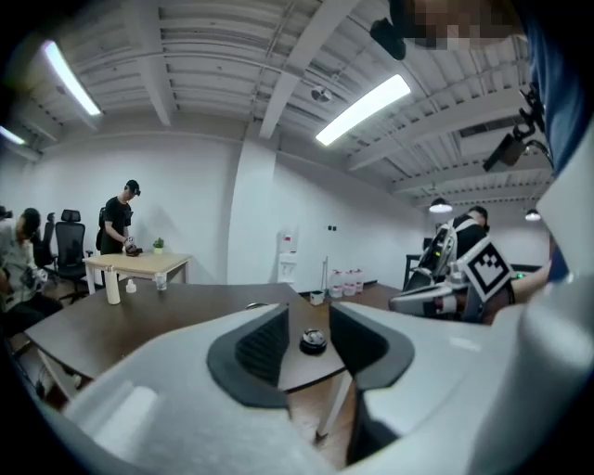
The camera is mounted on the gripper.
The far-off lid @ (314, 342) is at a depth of 0.36 m.
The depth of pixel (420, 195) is 3.79 m.
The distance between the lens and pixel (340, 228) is 2.73 m.
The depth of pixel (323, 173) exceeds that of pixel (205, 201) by 0.84 m.
